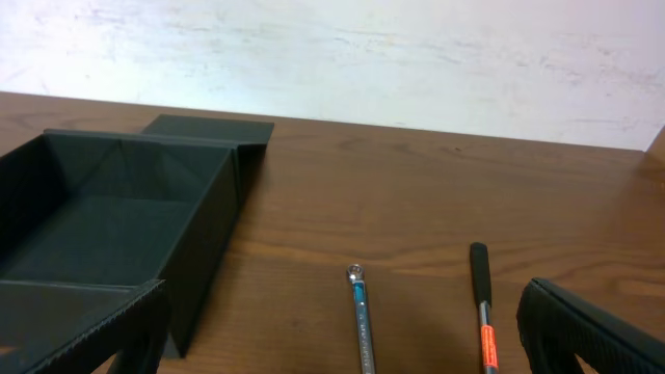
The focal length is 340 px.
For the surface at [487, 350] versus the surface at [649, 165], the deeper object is the surface at [649, 165].
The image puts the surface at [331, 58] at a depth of 53 cm.
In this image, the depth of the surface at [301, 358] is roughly 25 cm.
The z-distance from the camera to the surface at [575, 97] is 54 cm.
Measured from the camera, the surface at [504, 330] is 28 cm away.
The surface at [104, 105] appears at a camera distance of 60 cm.
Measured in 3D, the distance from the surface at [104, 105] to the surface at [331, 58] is 42 cm.
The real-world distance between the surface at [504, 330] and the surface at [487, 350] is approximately 4 cm.
